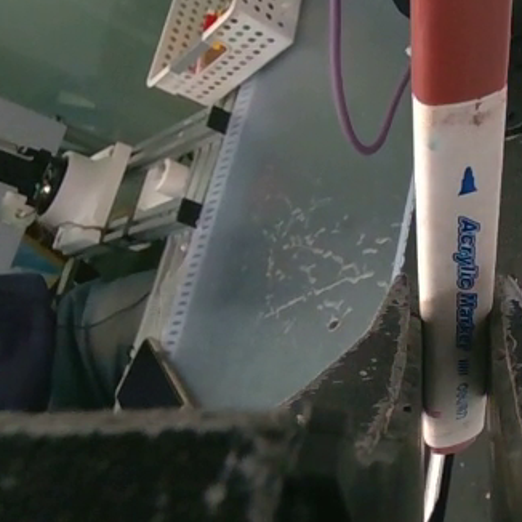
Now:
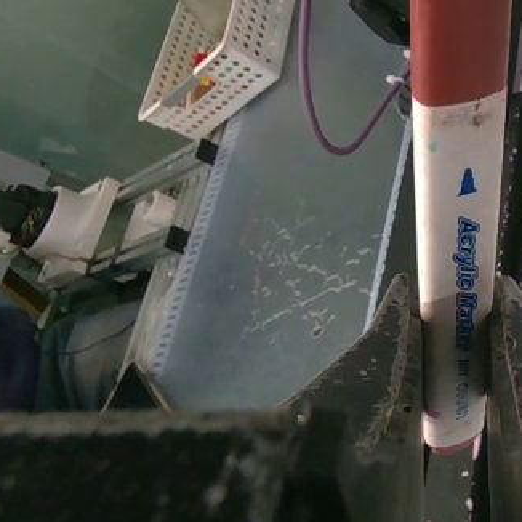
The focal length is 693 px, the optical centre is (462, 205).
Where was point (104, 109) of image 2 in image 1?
[121, 63]
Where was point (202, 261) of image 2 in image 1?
[215, 237]
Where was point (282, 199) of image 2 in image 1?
[296, 176]
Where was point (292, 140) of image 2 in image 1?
[306, 111]
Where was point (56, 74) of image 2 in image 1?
[68, 28]
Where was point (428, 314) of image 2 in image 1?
on the gripper
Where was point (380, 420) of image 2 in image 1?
on the gripper
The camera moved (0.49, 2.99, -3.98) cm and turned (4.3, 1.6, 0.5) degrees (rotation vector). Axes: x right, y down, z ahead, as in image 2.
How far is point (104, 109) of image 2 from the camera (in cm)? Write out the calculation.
Match in image 1: (121, 63)
Lens distortion: small
With the camera's turn undone = (121, 63) rotated by (-4.3, -1.6, -0.5) degrees = (100, 118)
Disparity in y = 118 - 109 = 9 px, too small to triangulate
Depth by eye ≈ 180.9 cm
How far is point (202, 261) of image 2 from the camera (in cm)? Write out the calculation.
Match in image 1: (215, 237)
Lens distortion: small
With the camera's turn undone = (215, 237) rotated by (-4.3, -1.6, -0.5) degrees = (192, 292)
Disparity in y = 292 - 261 = 31 px
Pixels from centre = 292 - 205 = 87 px
Depth = (focal length · move down - pixels from centre · move ahead) / disparity = (693 · 2.99 - 87 · (-3.98)) / 31 = (2072.07 - (-346.26)) / 31 = 2418.33 / 31 = 78.0 cm
